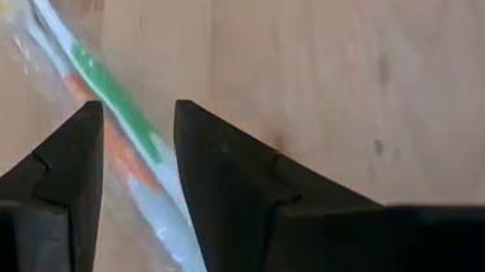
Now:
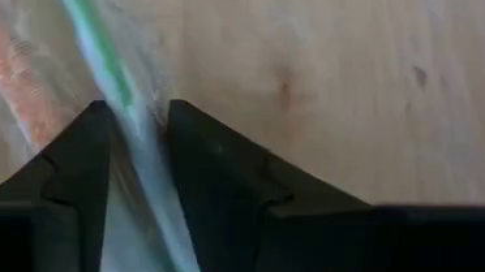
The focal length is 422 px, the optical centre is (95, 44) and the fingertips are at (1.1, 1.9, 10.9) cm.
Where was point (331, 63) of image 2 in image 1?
[313, 136]
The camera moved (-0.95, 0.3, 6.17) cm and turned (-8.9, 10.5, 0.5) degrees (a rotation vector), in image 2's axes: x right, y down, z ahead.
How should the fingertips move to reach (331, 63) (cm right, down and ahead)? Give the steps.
In image 1: (313, 136)
Lens distortion: small
With the camera's turn undone = (313, 136) rotated by (8.9, -10.5, -0.5) degrees = (220, 63)
Parallax in x = 220 - 331 = -111 px
Pixels from centre = 220 - 95 = 125 px
Depth = (focal length · move right - pixels from centre · move ahead) / parallax = (422 · (-0.95) - 125 · 6.17) / (-111) = (-400.9 - 771.25) / (-111) = -1172.15 / (-111) = 10.6 cm
Right of the camera = (x - centre x) · depth / focal length = (331 - 95) · 10.6 / 422 = 5.9 cm
Down from the camera = (y - centre y) · depth / focal length = (63 - 44) · 10.6 / 422 = 0.5 cm
From the fingertips = (right, down, depth) - fingertips = (5.9, 0.5, 10.6) - (1.1, 1.9, 10.9) = (4.8, -1.4, -0.3) cm
Would the fingertips close on that exact spot? maybe
